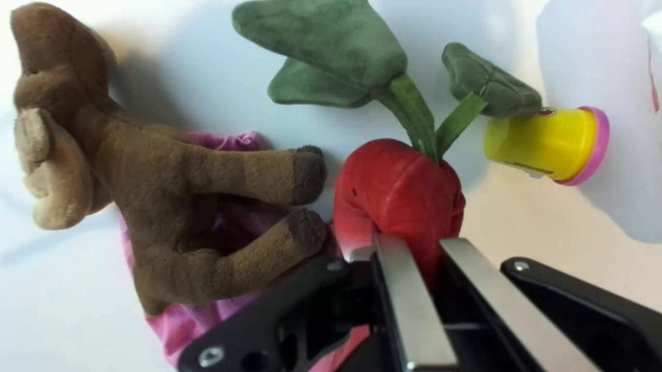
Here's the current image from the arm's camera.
- how far behind the red plush radish seen at [408, 191], depth-wise, is the yellow tub seen at [543, 144]? Use a full sentence.
- Seen from the camera, the yellow tub seen at [543, 144] lies further off than the red plush radish seen at [408, 191] by about 10.2 centimeters.
- depth from camera for the brown plush animal seen at [155, 160]
Use a full sentence.
- As far as I can tell, the brown plush animal seen at [155, 160] is 20.2 centimeters from the camera.
- From where this photo was taken, how far away is the pink cloth seen at [243, 139]? Use a full sentence.
- The pink cloth seen at [243, 139] has a depth from the camera of 25.4 centimeters.
- How far from the camera would you say the spot at [306, 254] is? Use a full sentence.
- The spot at [306, 254] is at a depth of 21.4 centimeters.
